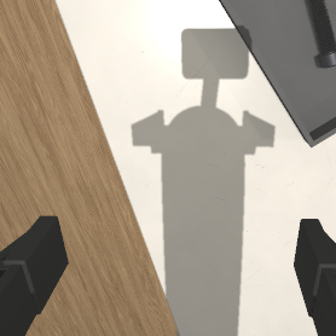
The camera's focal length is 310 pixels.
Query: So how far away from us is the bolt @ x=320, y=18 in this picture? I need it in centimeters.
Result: The camera is 25.6cm from the bolt @ x=320, y=18.
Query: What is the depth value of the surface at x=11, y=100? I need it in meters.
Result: Roughly 1.333m.
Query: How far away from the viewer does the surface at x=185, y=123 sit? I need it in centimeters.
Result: Around 33.5cm.
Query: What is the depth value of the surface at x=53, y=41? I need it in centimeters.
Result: It's 121.2cm away.
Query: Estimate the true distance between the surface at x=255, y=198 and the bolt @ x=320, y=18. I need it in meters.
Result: My estimate is 0.203m.
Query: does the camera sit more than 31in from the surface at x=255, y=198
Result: Nope
